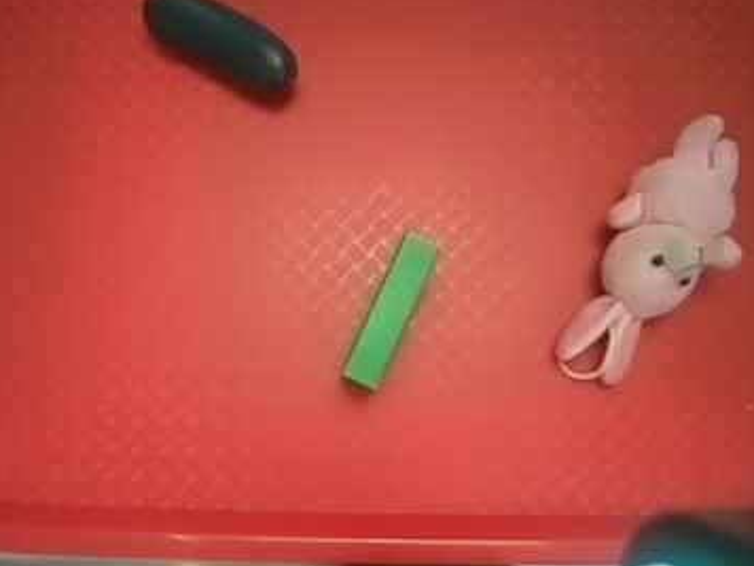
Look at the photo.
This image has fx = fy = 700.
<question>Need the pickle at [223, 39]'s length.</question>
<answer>The overall length of the pickle at [223, 39] works out to 2.8 in.</answer>
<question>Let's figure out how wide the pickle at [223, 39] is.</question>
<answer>The real-world width of the pickle at [223, 39] is close to 1.0 in.</answer>
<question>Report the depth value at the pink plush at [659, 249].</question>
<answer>The picture puts the pink plush at [659, 249] at a depth of 10.9 in.</answer>
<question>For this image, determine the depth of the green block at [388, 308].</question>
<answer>From the viewpoint of this photo, the green block at [388, 308] is 10.8 in away.</answer>
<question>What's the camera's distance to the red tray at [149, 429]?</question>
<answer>From the look of it, the red tray at [149, 429] is 11.5 in from the camera.</answer>
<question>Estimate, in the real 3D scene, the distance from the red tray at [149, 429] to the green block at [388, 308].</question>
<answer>The real-world distance between the red tray at [149, 429] and the green block at [388, 308] is approximately 4.4 in.</answer>
